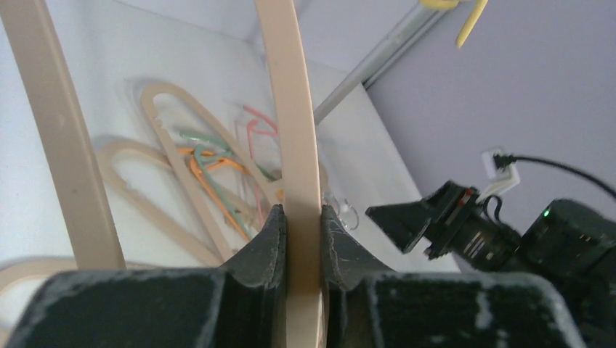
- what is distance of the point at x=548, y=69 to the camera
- About 663 mm from the camera.
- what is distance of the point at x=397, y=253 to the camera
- About 639 mm from the camera.
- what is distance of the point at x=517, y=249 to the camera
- About 325 mm from the camera.
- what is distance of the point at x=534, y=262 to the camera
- About 305 mm from the camera.
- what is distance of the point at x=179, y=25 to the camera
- About 592 mm from the camera.
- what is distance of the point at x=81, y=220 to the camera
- About 126 mm from the camera.
